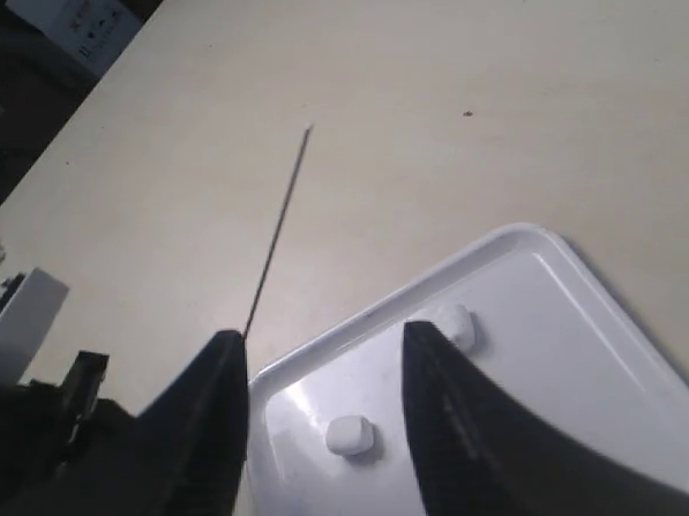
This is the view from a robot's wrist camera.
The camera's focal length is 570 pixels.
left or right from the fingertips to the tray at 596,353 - right
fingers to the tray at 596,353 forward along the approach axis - 19 centimetres
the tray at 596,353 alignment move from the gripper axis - 17 centimetres to the right / 12 centimetres down
